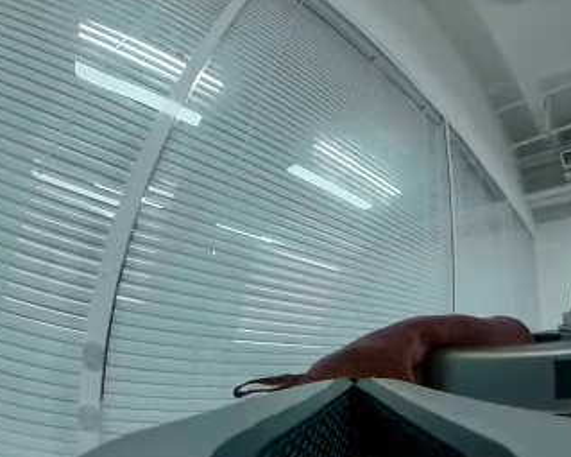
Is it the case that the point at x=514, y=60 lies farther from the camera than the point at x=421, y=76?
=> yes
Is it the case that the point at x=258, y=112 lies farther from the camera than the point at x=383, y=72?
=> no
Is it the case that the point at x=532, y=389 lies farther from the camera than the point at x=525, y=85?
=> no
